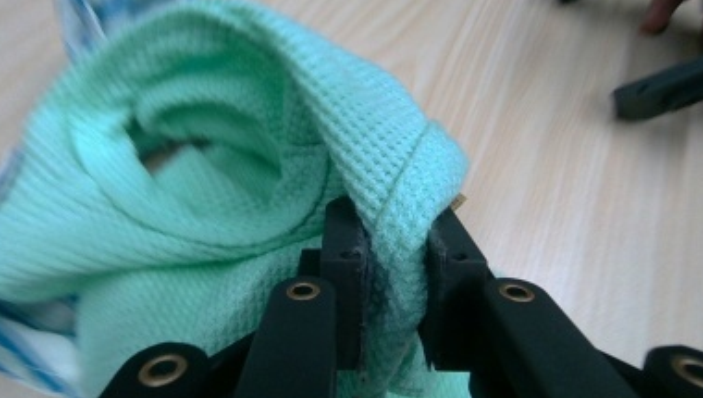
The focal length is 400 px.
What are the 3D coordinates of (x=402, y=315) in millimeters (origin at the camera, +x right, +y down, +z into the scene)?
(11, 25, 85)

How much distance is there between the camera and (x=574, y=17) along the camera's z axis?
0.244 meters

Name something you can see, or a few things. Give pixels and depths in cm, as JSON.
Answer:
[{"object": "cloth", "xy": [235, 167], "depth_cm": 13.4}]

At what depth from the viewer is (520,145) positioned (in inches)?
7.23

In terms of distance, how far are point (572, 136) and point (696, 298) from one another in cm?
8.4

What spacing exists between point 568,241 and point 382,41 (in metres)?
0.129

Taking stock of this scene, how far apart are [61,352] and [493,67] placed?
0.211 m

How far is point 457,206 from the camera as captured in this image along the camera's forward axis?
6.18 inches

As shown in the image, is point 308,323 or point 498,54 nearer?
point 308,323

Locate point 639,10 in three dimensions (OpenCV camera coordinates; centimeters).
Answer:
(18.5, -12.1, 25.8)

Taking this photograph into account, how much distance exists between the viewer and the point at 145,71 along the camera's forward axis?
0.121 meters

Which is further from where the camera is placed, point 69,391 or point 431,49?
point 431,49

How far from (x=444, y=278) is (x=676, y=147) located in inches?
7.69

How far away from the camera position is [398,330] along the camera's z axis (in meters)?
0.085

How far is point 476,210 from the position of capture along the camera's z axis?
0.162 meters

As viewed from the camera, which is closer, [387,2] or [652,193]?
[652,193]

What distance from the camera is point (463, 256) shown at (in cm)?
7.7

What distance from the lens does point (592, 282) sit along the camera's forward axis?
0.504 ft
